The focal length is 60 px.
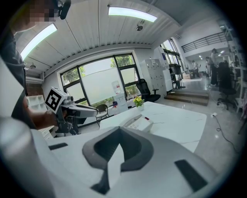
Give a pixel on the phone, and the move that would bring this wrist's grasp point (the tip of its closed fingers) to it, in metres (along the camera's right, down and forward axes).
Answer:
[138,122], offset (0.120, 0.101, 0.244)

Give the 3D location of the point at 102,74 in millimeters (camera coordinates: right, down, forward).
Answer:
(-796, -1057, 2375)

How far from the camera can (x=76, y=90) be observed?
7.189ft

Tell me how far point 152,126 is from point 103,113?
5.965ft

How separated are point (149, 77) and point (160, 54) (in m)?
2.362

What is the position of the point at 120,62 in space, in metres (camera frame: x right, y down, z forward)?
(-0.007, -1.702, 2.516)

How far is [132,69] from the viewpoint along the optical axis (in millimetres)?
2692

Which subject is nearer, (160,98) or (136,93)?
(160,98)

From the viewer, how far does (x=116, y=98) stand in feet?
6.662

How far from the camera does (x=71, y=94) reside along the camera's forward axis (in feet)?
7.073

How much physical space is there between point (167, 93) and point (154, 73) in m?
1.217

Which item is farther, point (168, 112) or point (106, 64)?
point (106, 64)

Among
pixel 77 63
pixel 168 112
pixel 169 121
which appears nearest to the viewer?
pixel 169 121

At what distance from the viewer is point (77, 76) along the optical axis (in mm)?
2115

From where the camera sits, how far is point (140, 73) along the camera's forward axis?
2.550 meters

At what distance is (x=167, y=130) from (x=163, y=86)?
9.075 feet

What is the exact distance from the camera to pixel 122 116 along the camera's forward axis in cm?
62.2

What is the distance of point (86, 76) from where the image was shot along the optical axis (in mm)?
2213
